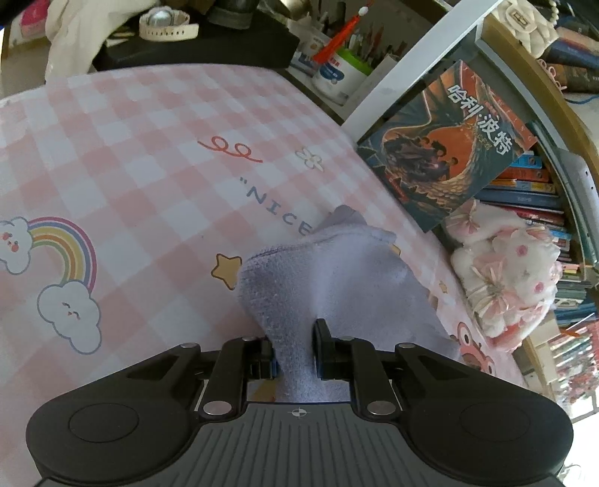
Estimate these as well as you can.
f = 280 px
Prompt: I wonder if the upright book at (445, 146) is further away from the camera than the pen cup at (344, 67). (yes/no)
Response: No

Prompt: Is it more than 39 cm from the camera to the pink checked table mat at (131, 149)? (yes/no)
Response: No

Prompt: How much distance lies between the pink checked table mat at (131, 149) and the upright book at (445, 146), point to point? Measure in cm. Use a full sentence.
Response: The vector from the pink checked table mat at (131, 149) to the upright book at (445, 146) has a length of 37.8 cm.

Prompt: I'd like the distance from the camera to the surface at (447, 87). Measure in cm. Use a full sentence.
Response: The depth of the surface at (447, 87) is 31.3 cm.

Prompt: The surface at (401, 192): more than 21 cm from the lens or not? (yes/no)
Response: Yes

